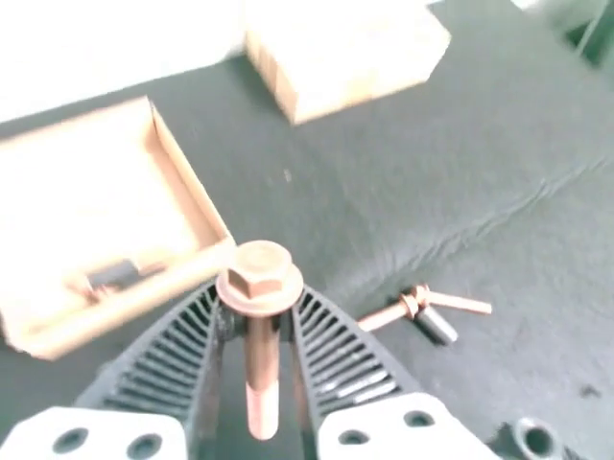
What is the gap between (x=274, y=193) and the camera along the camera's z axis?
424mm

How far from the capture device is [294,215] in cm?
41.5

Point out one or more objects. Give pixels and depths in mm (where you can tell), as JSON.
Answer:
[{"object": "box", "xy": [106, 206], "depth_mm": 401}, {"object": "copper bolt", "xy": [260, 369]}]

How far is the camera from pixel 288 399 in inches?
13.53

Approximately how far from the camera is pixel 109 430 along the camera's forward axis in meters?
0.07

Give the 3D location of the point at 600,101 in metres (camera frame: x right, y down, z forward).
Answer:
(0.388, -0.159, 0.558)

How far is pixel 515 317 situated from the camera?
0.40 meters

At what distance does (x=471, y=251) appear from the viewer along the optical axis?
1.403ft

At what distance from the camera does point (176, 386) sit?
0.277ft

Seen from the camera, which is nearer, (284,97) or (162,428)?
(162,428)

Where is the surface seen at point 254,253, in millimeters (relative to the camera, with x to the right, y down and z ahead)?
(-11, 8, 115)

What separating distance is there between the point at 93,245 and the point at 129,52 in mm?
217

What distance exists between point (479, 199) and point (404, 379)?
0.41m

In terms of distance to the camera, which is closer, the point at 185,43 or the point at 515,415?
the point at 515,415

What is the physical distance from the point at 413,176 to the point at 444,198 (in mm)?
39

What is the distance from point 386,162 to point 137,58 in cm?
29.0

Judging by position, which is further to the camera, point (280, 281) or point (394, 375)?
point (280, 281)

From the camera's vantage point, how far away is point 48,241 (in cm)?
37.7
